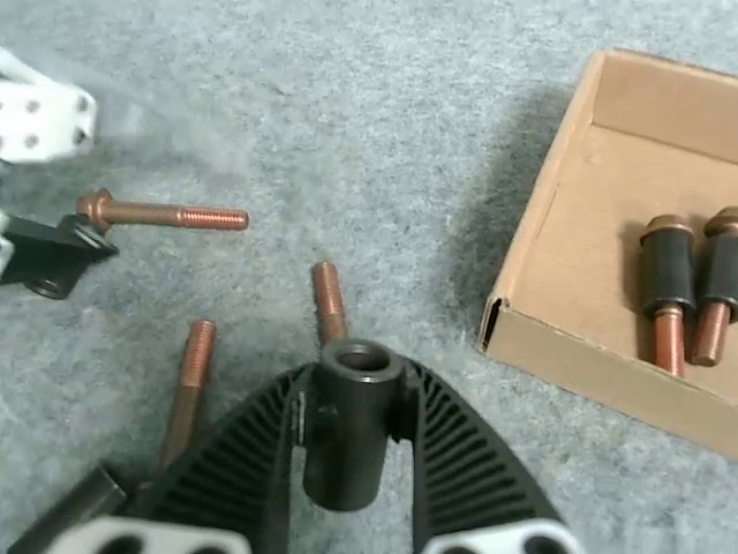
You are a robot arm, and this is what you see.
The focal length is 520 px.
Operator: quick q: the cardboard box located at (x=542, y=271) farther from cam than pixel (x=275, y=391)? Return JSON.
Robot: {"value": true}
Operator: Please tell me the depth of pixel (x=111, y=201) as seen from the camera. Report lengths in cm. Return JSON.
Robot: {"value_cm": 23.9}
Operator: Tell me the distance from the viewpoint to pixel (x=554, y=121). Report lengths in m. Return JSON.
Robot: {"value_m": 0.282}
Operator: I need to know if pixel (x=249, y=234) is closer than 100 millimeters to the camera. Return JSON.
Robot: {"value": false}
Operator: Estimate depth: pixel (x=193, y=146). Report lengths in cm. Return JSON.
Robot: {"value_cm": 27.3}
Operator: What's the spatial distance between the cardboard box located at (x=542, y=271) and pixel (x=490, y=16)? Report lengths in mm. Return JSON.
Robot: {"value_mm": 205}
